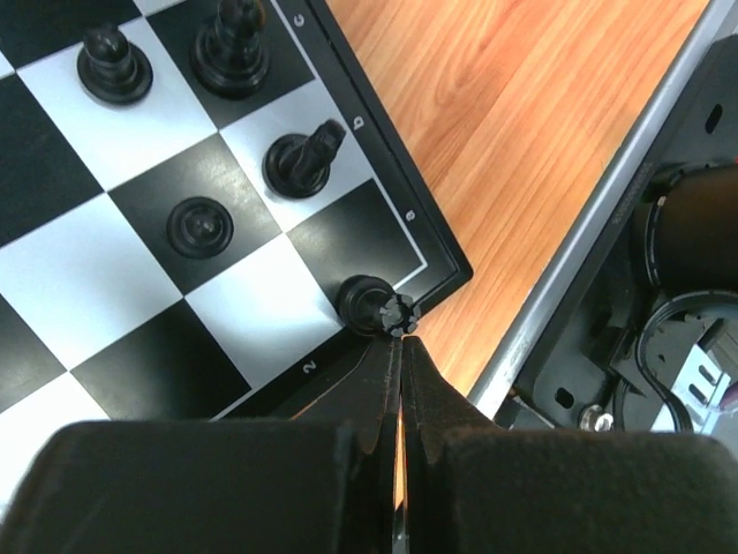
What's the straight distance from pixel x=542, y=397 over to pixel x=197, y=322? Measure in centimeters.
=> ~12.9 centimeters
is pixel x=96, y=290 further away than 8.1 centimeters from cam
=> Yes
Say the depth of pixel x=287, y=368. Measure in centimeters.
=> ~14.4 centimeters
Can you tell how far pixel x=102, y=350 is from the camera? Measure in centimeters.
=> ~12.7 centimeters
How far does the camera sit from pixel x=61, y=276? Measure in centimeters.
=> ~12.4 centimeters
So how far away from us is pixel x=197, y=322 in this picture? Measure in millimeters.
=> ~135 millimeters
